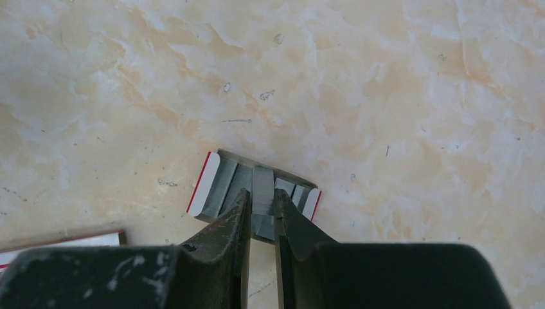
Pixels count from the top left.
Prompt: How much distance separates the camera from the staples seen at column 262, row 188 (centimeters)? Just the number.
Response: 15.1

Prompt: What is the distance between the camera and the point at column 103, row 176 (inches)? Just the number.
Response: 6.3

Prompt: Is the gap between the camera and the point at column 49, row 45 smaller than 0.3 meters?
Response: yes

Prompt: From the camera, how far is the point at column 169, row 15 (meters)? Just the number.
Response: 0.170

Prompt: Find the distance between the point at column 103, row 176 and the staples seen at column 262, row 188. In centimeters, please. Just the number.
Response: 9.4

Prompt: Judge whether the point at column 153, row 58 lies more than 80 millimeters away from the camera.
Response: yes

